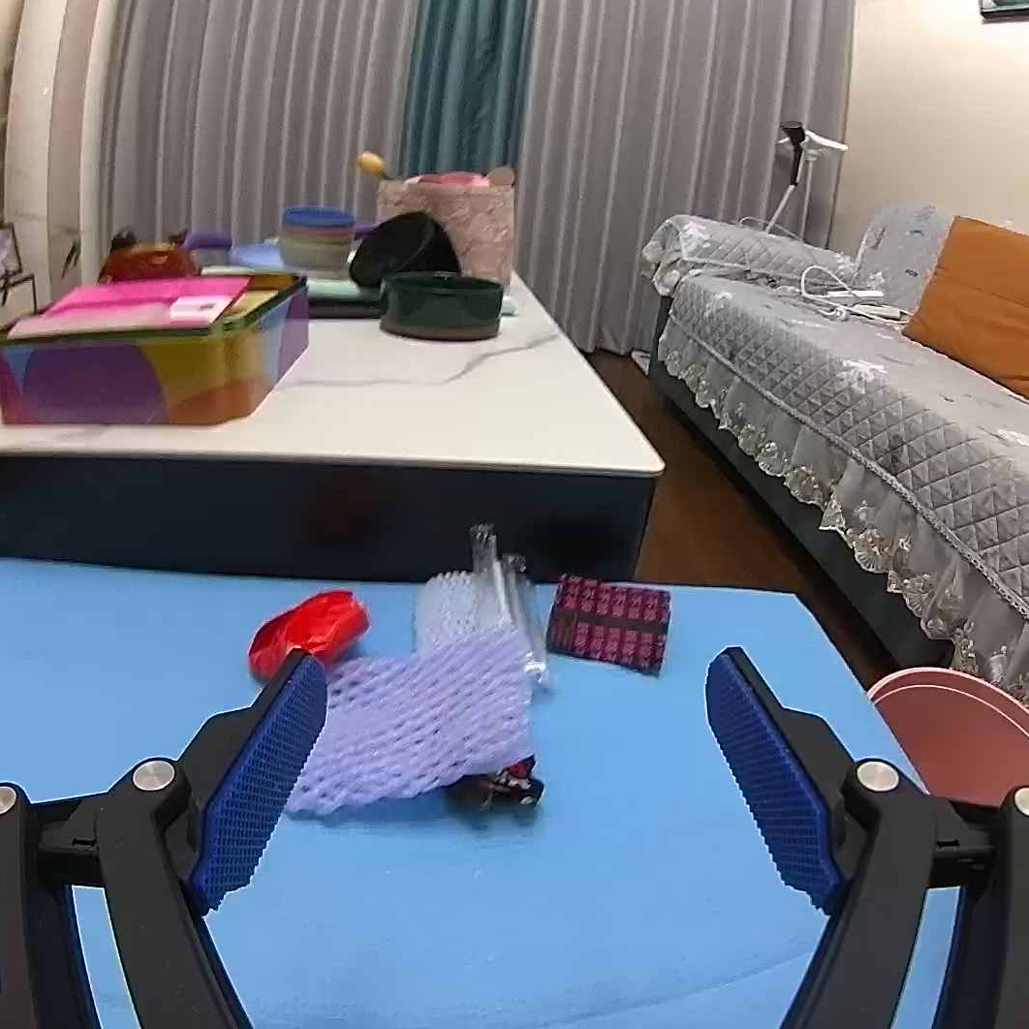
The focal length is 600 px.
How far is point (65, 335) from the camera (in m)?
0.327
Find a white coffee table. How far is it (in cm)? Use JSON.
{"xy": [422, 410], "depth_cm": 44.2}
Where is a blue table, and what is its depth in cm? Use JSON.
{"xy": [35, 691], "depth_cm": 26.2}
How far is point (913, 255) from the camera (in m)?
1.402
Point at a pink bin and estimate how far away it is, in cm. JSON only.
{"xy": [975, 739], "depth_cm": 39.8}
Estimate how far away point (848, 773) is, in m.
0.069
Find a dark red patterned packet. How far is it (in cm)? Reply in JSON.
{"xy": [611, 623], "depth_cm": 37.2}
